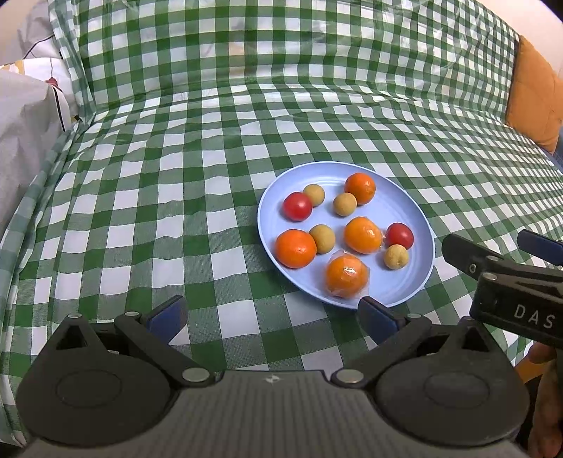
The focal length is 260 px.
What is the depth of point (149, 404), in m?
0.04
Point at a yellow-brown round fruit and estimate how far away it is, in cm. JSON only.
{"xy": [345, 204], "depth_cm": 28.0}
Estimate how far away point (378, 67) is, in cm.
51.6
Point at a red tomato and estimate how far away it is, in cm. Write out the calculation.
Pixel: (298, 207)
Endpoints: (286, 217), (307, 197)
Size in pixels = √((307 - 286)² + (217 - 197)²) = 29 px
Real size ≈ 3.1 cm
Distance from the camera = focal length × real size / size in pixels = 260 × 3.1 / 29 = 27.8 cm
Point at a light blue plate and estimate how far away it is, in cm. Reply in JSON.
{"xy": [391, 205], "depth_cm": 29.9}
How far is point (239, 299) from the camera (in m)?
0.22
